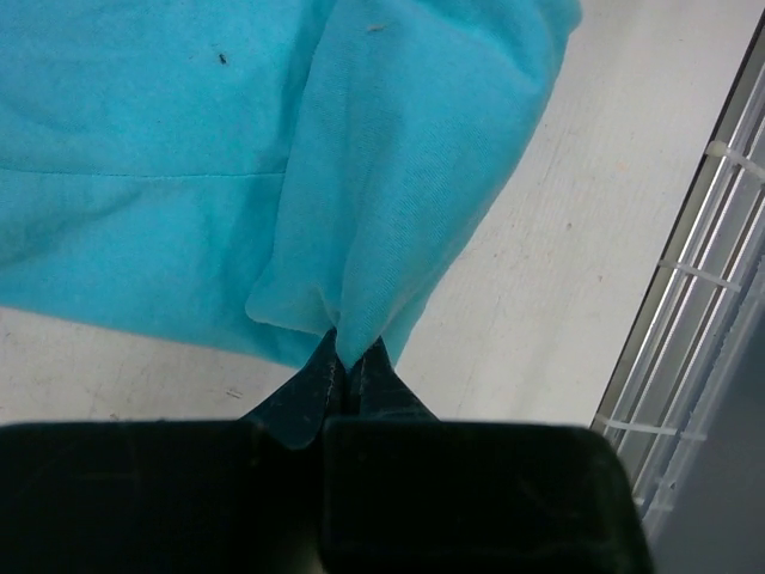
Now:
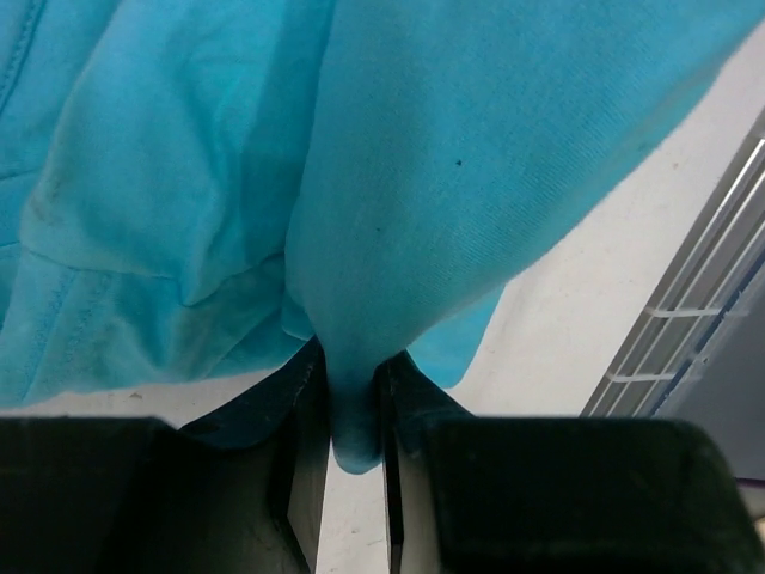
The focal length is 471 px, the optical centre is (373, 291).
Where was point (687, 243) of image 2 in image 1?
[627, 353]
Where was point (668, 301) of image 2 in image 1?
[620, 412]
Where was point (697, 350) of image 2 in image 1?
[661, 473]
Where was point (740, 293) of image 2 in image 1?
[692, 415]
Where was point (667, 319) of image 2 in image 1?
[623, 432]
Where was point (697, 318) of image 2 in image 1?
[654, 436]
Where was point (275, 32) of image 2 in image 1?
[278, 135]
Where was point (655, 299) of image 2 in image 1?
[606, 407]
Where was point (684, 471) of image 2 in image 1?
on the gripper
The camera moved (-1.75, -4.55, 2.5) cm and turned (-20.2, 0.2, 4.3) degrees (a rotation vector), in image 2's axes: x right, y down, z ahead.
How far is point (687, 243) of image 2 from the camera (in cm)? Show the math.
Same point in image 1: (627, 353)
Lens distortion: small
With the camera's turn undone = (627, 353) rotated by (20.2, -0.2, -4.3) degrees = (628, 165)
Parallax in y = 165 − 243 = -78 px
Pixels from centre = 165 − 291 = -126 px
Depth = (focal length × move down − pixels from centre × move ahead) ÷ parallax = (471 × (-4.55) − (-126) × 2.5) ÷ (-78) = (-2143.05 − (-315)) ÷ (-78) = -1828.05 ÷ (-78) = 23.4 cm
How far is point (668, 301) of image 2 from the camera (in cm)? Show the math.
Same point in image 1: (620, 412)
Lens distortion: small
With the camera's turn undone = (620, 412) rotated by (20.2, -0.2, -4.3) degrees = (615, 225)
Parallax in y = 225 − 301 = -76 px
Pixels from centre = 225 − 291 = -66 px
Depth = (focal length × move down − pixels from centre × move ahead) ÷ parallax = (471 × (-4.55) − (-66) × 2.5) ÷ (-76) = (-2143.05 − (-165)) ÷ (-76) = -1978.05 ÷ (-76) = 26.0 cm
